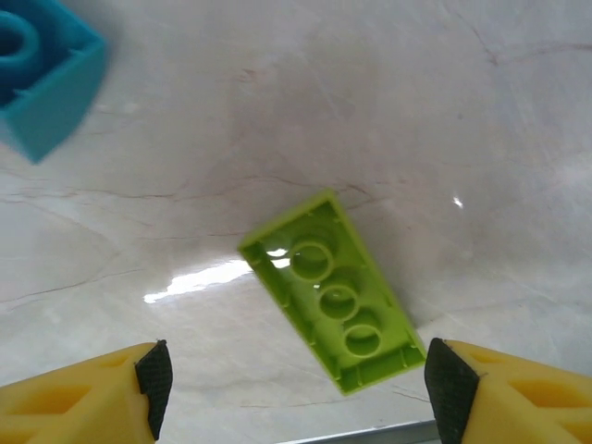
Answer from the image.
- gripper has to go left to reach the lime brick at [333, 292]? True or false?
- false
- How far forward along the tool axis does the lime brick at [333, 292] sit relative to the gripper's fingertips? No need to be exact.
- 1 inch
